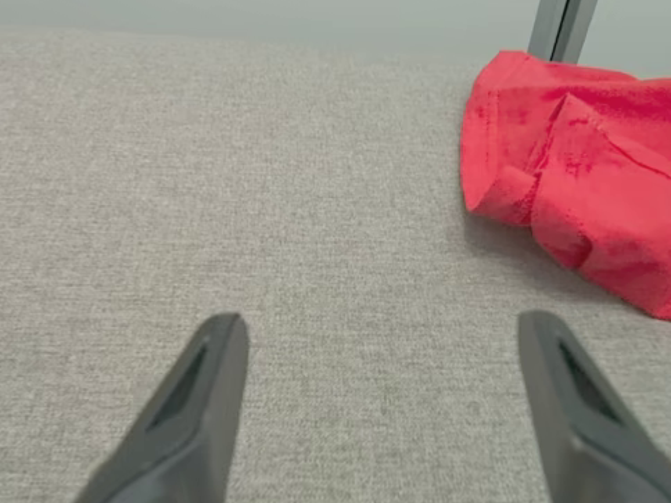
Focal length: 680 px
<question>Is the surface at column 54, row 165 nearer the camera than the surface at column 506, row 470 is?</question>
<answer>No</answer>
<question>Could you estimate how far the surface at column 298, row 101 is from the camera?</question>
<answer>352 mm</answer>
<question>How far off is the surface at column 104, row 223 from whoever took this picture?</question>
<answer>254 mm</answer>
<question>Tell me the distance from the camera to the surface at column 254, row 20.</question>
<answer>714 mm</answer>
